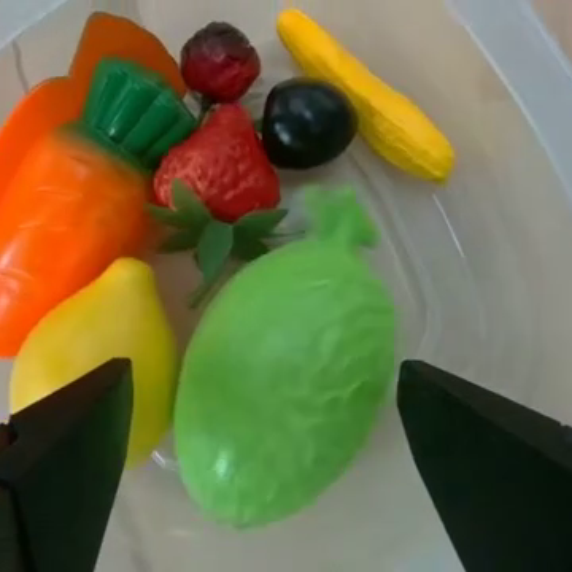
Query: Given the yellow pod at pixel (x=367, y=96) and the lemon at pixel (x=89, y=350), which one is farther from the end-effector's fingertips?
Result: The yellow pod
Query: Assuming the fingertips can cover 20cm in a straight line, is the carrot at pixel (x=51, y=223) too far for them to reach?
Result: No
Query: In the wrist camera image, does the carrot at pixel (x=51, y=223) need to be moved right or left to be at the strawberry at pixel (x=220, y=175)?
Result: Right
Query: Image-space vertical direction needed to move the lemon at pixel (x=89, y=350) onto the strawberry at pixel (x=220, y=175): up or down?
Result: Up
